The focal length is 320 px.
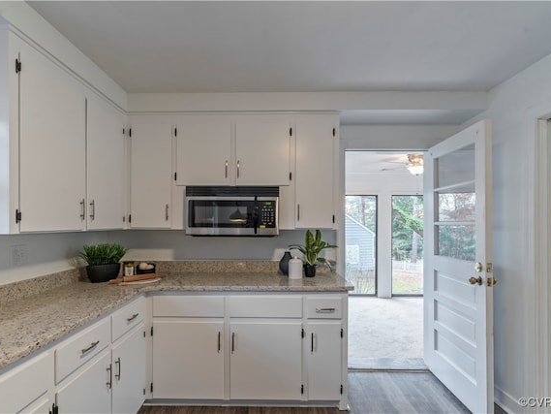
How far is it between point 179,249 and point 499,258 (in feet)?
8.49

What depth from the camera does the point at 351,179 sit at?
19.5 ft

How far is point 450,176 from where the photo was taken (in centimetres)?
261

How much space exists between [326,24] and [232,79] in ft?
2.93

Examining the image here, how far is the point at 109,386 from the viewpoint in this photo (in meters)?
1.77

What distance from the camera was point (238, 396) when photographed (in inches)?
88.9

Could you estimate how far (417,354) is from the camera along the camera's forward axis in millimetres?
3361

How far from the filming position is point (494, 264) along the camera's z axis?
2.48 m

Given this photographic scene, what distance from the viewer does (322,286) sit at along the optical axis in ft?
7.42

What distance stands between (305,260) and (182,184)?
48.6 inches

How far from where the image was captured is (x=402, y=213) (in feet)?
19.9

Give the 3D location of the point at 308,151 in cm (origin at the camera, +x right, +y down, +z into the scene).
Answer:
(27, -45, 262)

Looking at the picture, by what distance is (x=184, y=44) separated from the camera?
6.10ft

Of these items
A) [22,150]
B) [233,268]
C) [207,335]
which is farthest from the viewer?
[233,268]

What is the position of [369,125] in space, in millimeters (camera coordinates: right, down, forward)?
(883, -767, 3038)

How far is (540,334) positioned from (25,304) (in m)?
3.08

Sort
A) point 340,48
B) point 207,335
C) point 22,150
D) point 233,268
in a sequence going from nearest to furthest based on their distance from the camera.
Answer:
1. point 22,150
2. point 340,48
3. point 207,335
4. point 233,268

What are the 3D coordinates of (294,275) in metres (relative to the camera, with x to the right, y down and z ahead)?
(0.15, 0.54, 2.52)

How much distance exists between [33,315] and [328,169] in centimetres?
211

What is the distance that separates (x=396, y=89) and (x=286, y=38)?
1.17m

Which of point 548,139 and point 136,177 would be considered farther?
point 136,177

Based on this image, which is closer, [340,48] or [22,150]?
[22,150]
